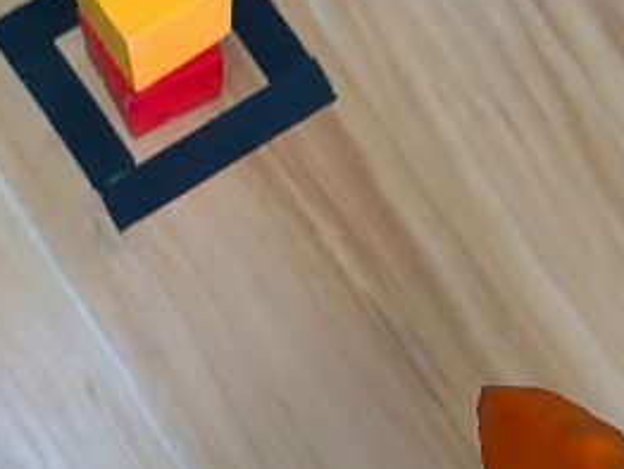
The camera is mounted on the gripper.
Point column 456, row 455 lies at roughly 14.3 in from the camera.
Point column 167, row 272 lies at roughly 14.4 in from the camera.
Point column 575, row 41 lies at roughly 16.0 in from the camera.
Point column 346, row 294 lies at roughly 14.7 in from the camera.
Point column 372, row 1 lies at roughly 15.8 in from the camera.
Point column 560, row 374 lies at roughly 14.8 in from the camera.
